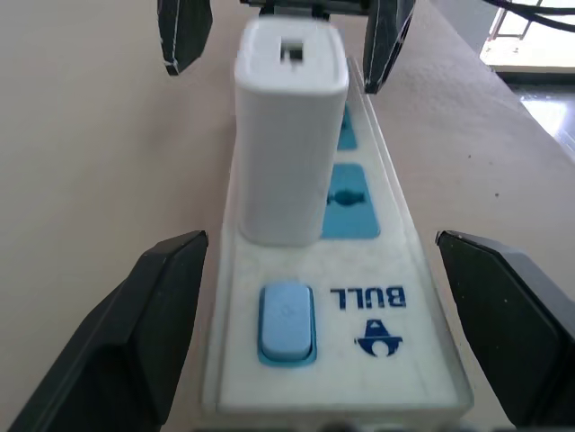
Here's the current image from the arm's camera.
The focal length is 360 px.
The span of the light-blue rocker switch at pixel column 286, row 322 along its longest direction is 0.020 m.
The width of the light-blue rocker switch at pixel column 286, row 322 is 0.013 m.
